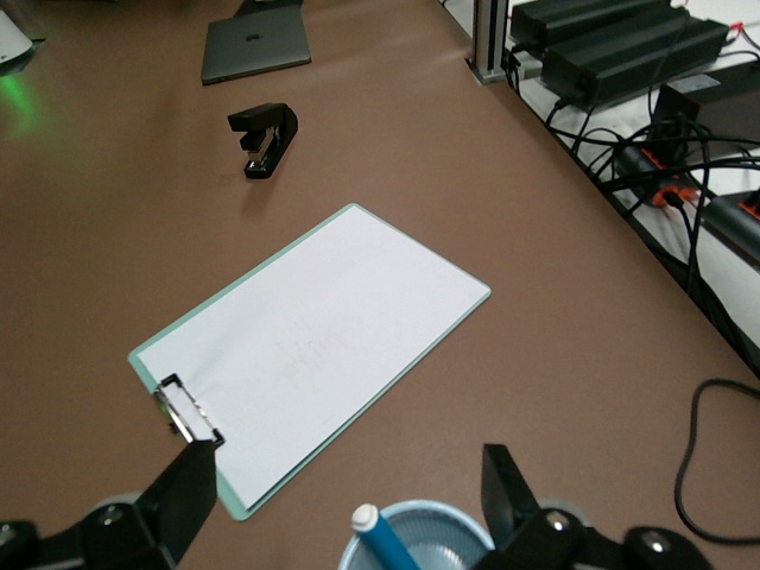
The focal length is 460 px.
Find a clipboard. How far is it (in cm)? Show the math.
Location: (276, 362)
Opposite edges: (185, 438), (408, 236)
Size in pixels = √((408 − 185)² + (438 − 236)²) = 301 px
Real size ≈ 30.5 cm
Distance = focal length × real size / size in pixels = 460 × 30.5 / 301 = 46.6 cm
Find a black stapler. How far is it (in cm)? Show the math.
Location: (270, 124)
Opposite edges: (258, 106), (276, 165)
Size in pixels = √((276 − 258)² + (165 − 106)²) = 62 px
Real size ≈ 8.1 cm
Distance = focal length × real size / size in pixels = 460 × 8.1 / 62 = 60.1 cm
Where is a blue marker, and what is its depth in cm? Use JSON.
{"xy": [373, 529], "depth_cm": 23.3}
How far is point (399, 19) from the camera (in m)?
0.969
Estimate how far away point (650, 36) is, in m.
0.685
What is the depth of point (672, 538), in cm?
9.6
